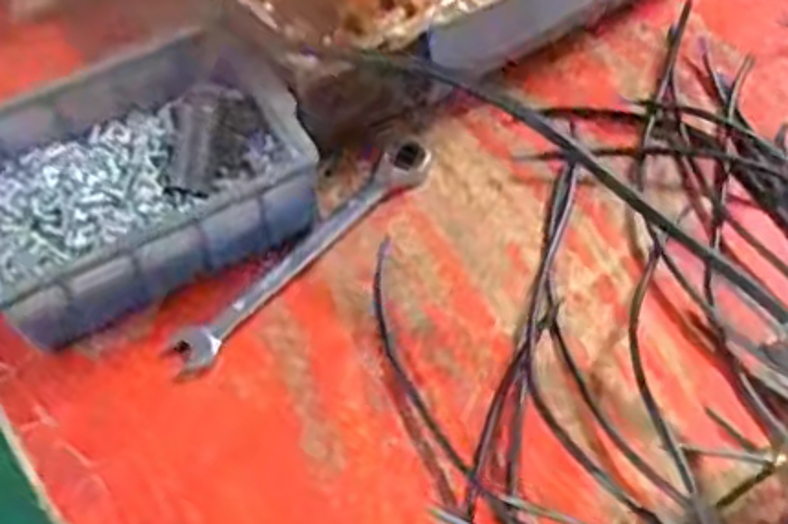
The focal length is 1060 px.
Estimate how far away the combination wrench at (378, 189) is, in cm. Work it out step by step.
Edges: (174, 367), (426, 146)
Physical size parallel to the image plane ≈ 15.1 cm
Size in pixels = √((426 − 174)² + (367 − 146)²) = 335 px
Distance from the camera = focal length × physical size / size in pixels = 1060 × 15.1 / 335 = 47.8 cm
